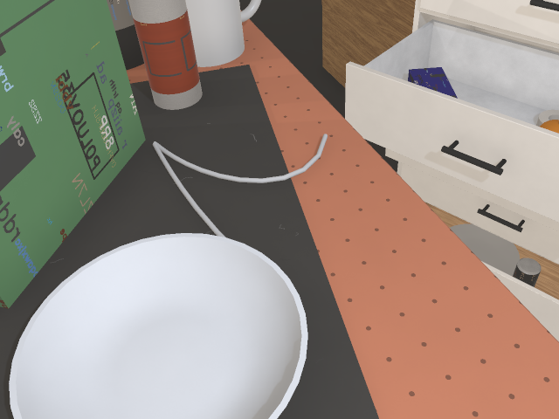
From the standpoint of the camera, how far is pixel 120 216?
0.37 meters

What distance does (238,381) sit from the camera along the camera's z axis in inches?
10.63

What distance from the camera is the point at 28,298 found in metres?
0.32

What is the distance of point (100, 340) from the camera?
29.1cm

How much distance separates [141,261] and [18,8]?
0.15m

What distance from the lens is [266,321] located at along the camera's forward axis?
286mm

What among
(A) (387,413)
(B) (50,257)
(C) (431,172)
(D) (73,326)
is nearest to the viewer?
(A) (387,413)

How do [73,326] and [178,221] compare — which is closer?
[73,326]

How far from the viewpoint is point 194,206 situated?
369 millimetres

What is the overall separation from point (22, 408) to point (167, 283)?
9.8 cm

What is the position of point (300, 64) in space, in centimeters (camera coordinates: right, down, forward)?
(9.3, -63.2, 237.4)

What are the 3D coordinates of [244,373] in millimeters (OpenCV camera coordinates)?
(-18, 82, 273)

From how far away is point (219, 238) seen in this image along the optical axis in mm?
309

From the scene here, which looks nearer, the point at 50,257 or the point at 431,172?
the point at 50,257

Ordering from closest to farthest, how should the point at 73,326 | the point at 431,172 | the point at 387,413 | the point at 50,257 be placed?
the point at 387,413
the point at 73,326
the point at 50,257
the point at 431,172

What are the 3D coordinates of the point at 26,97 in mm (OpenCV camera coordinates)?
(-141, -62, 304)

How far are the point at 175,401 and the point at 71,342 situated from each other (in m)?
0.07

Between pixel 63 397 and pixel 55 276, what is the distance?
0.09 m

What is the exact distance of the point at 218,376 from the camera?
27.3 cm

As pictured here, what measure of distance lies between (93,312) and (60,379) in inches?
1.57

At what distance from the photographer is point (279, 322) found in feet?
0.92

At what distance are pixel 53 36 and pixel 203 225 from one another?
0.473 ft
